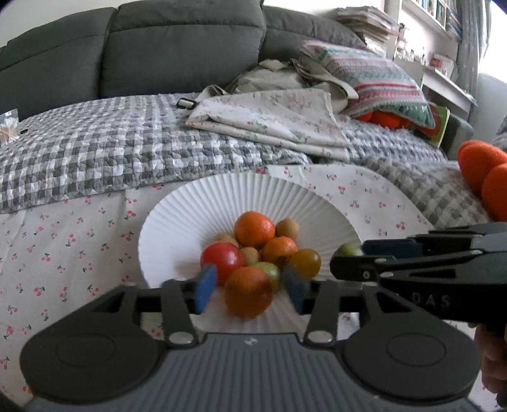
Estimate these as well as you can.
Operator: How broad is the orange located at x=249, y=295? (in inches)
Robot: Close to 1.3 in.
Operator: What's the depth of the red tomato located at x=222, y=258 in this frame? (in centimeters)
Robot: The depth is 18.7 cm.
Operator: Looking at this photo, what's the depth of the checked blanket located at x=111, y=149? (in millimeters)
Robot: About 312 mm.
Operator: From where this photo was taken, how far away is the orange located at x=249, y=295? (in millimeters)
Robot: 148 mm from the camera.
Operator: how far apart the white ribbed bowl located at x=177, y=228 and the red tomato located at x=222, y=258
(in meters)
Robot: It's about 0.071 m.
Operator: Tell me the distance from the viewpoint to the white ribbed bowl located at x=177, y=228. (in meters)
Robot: 0.231 m or so.
